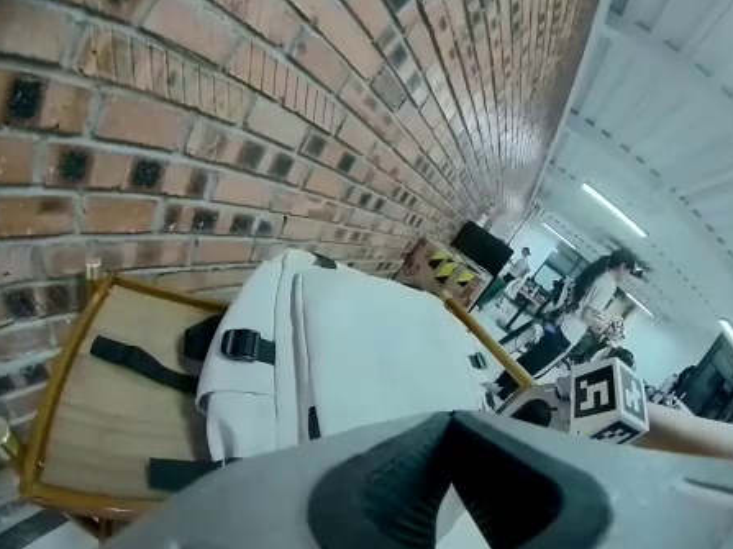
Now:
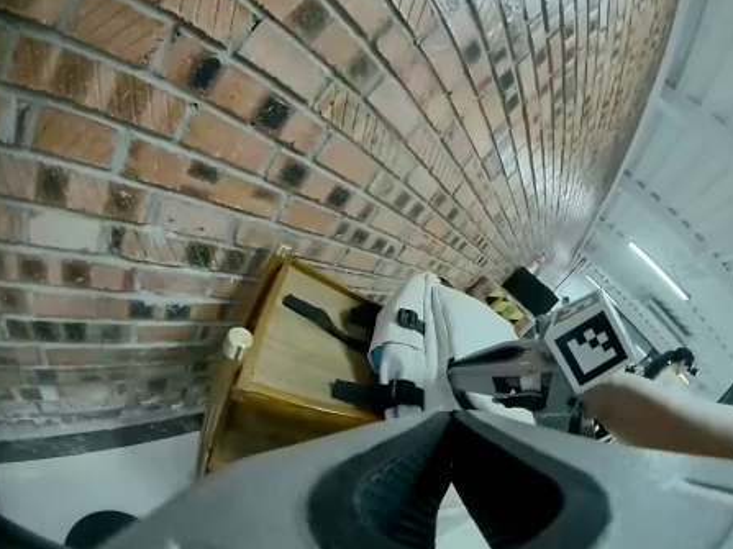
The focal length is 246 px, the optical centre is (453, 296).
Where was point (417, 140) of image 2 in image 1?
[243, 62]
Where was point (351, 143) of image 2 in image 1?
[137, 94]
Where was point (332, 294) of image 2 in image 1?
[174, 312]
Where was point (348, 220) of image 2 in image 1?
[176, 201]
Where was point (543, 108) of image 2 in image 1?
[452, 11]
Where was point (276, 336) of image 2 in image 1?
[75, 403]
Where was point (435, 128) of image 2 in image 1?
[270, 41]
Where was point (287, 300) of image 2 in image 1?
[95, 344]
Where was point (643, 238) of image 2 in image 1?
[596, 178]
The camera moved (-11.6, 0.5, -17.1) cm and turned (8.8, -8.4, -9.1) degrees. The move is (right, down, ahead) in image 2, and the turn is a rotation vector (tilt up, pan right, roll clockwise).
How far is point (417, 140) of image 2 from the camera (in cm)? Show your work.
Match in image 1: (243, 62)
Lens distortion: too large to triangulate
Depth by eye ≈ 43.2 cm
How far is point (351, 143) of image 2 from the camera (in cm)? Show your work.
Match in image 1: (137, 94)
Lens distortion: too large to triangulate
Depth by eye ≈ 34.8 cm
